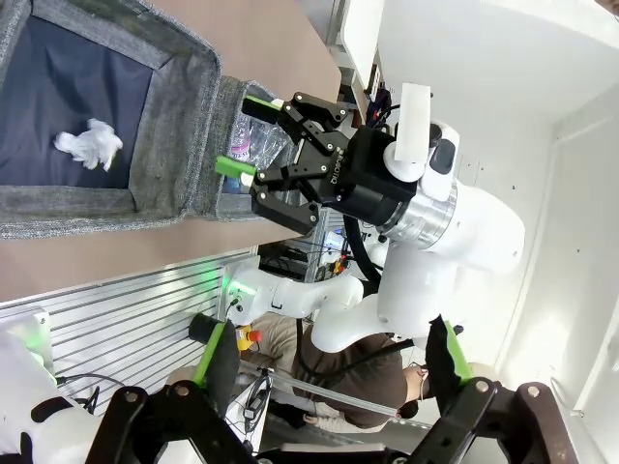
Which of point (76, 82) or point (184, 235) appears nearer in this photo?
point (76, 82)

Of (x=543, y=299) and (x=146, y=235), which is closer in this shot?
(x=146, y=235)

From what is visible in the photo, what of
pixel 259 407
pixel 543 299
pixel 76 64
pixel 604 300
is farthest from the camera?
pixel 543 299

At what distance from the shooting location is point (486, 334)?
350.2 cm

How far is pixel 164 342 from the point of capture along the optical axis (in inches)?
31.43

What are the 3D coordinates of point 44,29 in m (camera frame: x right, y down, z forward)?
(-0.256, -0.198, 0.217)

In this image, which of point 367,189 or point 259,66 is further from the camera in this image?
point 259,66

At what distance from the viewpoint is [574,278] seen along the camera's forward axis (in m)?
2.253

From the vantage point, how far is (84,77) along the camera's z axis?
29.1 cm

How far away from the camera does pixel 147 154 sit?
1.379 ft

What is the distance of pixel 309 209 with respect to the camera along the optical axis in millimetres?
329

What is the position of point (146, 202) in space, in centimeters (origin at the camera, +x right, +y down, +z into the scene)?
(-22.1, -4.6, 43.1)

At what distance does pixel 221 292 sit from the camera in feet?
3.375

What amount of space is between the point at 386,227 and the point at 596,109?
3079mm

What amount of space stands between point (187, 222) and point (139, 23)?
13.38 inches

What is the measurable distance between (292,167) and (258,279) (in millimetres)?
789

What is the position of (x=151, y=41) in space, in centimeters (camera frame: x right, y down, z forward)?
(-19.7, -24.0, 35.0)

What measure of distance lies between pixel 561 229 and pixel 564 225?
0.179 ft

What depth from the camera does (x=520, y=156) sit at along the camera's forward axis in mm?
3184

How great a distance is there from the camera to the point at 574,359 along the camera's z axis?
1914 millimetres

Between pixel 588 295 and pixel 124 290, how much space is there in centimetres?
273.1

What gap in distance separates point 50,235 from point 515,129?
3.932 metres

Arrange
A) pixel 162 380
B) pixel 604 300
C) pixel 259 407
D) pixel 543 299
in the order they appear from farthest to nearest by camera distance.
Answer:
pixel 543 299
pixel 604 300
pixel 259 407
pixel 162 380
